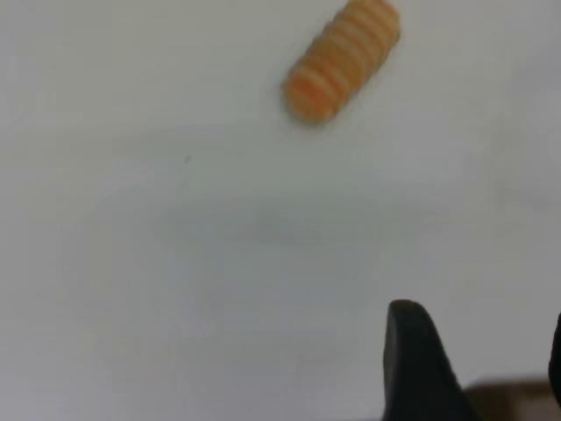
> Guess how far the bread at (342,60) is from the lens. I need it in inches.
roughly 19.2 in
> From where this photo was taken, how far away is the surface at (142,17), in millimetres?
roughly 559 mm
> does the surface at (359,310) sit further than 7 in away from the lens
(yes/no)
yes
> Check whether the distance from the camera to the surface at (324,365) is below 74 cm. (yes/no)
yes
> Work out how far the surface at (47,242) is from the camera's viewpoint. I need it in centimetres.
roughly 46.3 cm
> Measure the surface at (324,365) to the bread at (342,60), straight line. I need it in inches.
roughly 10.5 in
